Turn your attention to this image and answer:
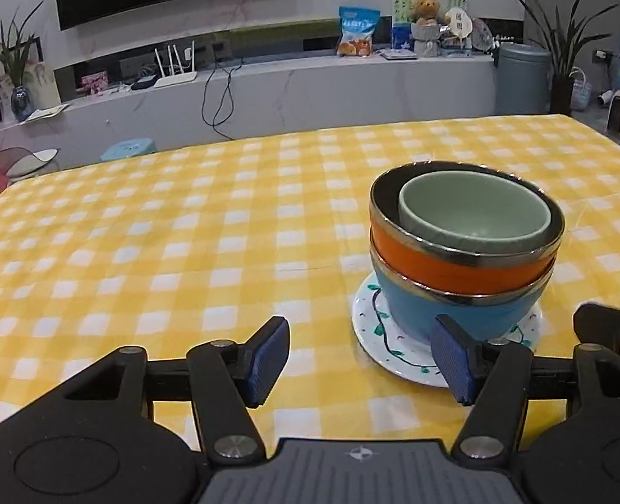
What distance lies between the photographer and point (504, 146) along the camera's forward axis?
1.927ft

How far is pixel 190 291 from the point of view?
1.256ft

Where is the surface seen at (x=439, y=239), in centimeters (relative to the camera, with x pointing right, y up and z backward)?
(6.8, 0.6, -21.5)

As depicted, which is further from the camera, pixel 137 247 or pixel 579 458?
pixel 137 247

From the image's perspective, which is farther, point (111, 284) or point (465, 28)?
point (465, 28)

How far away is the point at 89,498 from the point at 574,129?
82.4 centimetres

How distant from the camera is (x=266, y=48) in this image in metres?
1.833

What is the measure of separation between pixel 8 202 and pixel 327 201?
58.6 centimetres

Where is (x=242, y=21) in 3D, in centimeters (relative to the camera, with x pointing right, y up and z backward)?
(-34.7, 106.9, -174.2)

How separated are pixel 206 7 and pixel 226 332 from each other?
6.098 feet

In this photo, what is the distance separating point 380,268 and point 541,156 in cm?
44.7

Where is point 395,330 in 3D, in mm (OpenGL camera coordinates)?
(62, -58, -300)

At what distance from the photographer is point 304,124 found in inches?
70.87

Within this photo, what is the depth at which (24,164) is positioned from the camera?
1363mm

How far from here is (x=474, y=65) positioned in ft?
5.419

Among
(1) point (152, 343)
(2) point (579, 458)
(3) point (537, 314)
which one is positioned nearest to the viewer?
(2) point (579, 458)

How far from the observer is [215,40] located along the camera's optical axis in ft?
5.820

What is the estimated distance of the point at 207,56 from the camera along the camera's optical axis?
1791 mm

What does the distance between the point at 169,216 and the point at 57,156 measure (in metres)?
1.736

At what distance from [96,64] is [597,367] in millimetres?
2311

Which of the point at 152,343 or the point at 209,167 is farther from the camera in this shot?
the point at 209,167

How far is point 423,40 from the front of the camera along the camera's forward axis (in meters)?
1.705

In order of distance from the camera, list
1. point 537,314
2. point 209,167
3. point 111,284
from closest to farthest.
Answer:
point 537,314, point 111,284, point 209,167
